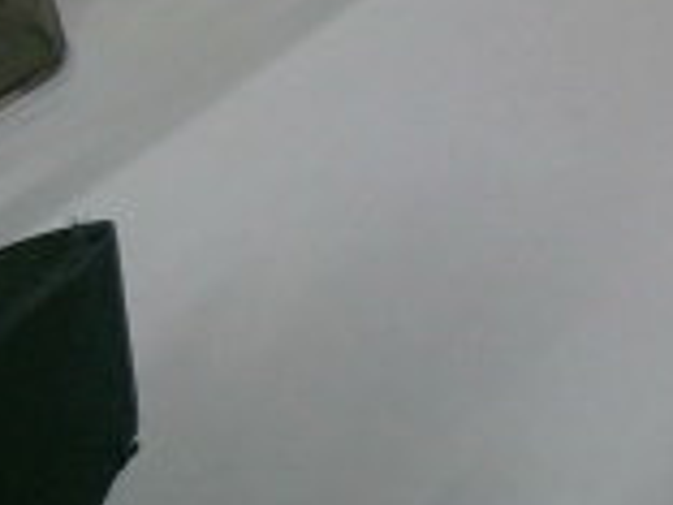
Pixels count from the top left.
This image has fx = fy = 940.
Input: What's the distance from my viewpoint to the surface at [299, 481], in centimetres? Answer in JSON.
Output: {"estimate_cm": 14.7}
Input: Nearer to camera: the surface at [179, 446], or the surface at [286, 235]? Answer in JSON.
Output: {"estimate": "surface at [179, 446]"}
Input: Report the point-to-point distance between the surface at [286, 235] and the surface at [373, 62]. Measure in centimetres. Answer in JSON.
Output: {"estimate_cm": 5.1}
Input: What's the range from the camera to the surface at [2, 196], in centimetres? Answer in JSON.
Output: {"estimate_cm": 18.6}
